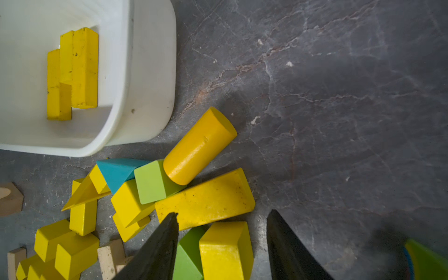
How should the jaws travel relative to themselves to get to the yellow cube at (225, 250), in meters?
right: 0.003 meters, down: 0.024 meters, back: 0.000 meters
